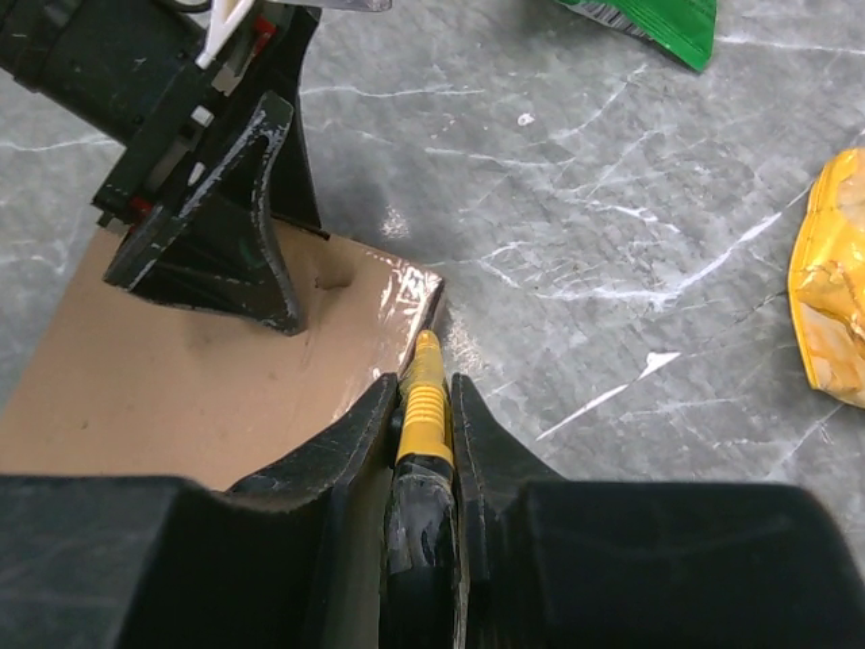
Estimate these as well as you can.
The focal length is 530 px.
What distance is the green chip bag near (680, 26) from the robot's fingertips?
=> Approx. 31.7 cm.
